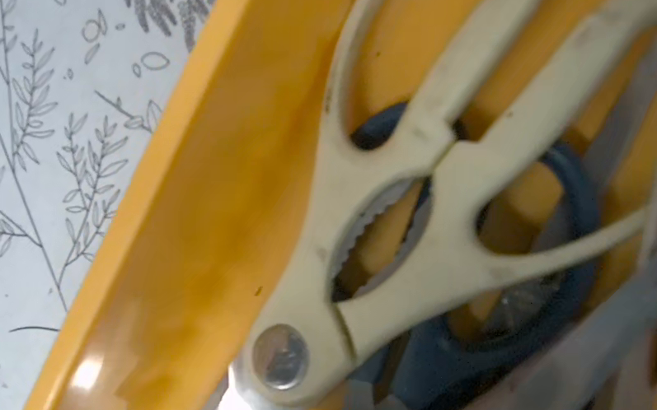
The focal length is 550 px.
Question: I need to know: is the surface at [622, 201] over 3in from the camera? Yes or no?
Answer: yes

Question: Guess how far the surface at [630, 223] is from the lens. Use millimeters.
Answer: Close to 122mm.

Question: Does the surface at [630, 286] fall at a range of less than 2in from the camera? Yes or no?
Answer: no

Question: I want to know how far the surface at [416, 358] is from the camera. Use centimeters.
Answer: Somewhere near 13.8cm.

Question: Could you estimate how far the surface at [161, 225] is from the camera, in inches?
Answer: 4.1in from the camera.

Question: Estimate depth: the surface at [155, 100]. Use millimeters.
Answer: 167mm.

